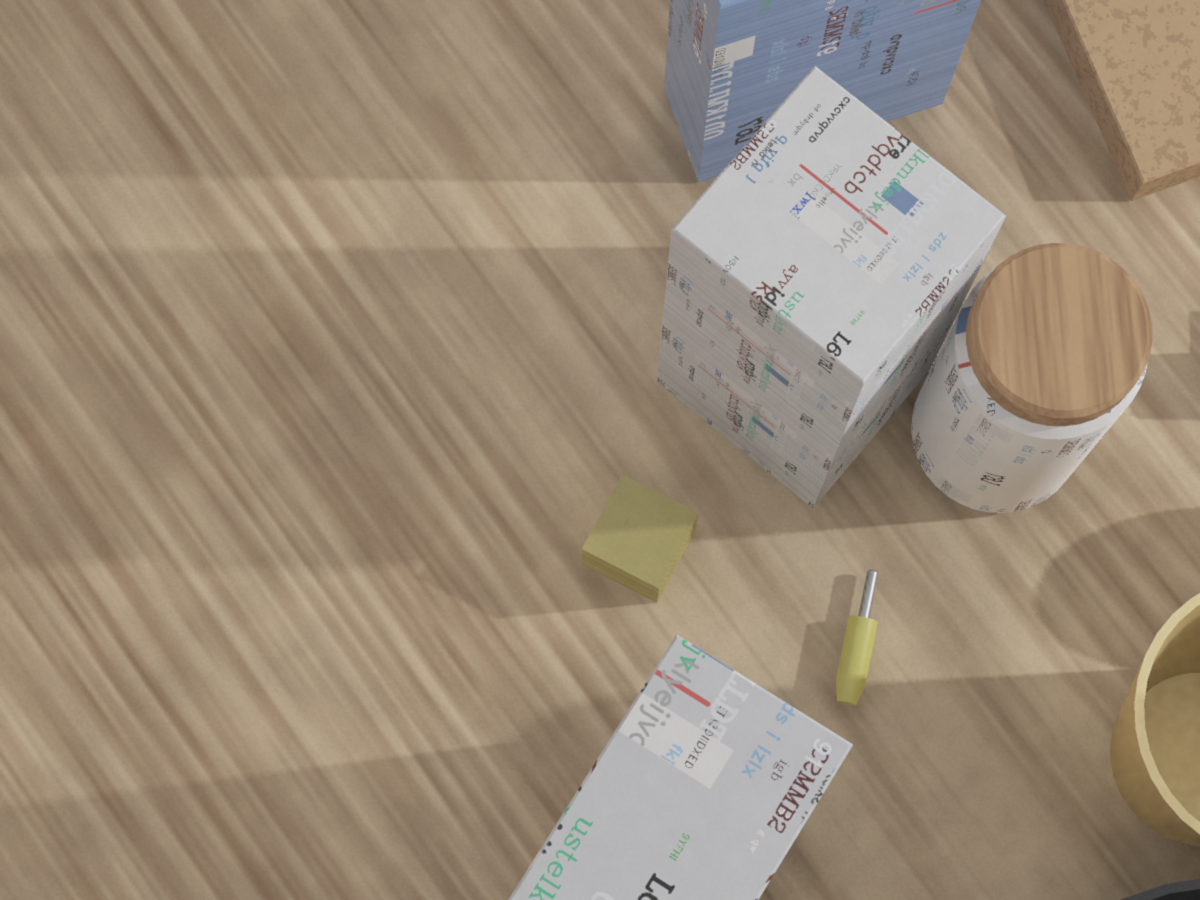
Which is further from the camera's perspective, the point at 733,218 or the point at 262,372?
the point at 262,372

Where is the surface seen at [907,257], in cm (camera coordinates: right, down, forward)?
(9.1, -5.7, 77.3)

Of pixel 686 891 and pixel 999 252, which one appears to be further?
pixel 999 252

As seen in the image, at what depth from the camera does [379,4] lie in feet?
3.232

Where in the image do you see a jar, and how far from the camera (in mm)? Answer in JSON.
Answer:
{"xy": [1031, 376], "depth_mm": 807}

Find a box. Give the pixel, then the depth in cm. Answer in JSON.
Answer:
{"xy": [817, 284], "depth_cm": 77.1}

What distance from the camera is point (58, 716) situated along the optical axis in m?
0.925

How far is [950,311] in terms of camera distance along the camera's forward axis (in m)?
0.848

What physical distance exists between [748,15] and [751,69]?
0.164ft

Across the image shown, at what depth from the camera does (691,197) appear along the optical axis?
969mm

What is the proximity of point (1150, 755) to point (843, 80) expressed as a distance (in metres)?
0.259

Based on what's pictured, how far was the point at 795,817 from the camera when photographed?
0.713m

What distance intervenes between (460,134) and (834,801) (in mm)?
281

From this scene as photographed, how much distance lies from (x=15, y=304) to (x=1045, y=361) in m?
0.383

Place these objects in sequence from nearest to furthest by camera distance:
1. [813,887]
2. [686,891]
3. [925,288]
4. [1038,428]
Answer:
[686,891], [925,288], [1038,428], [813,887]

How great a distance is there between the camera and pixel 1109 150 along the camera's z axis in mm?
972

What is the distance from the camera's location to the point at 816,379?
797 millimetres

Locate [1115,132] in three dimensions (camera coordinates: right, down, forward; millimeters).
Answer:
(188, -116, 957)

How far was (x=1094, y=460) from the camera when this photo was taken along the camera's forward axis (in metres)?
0.947
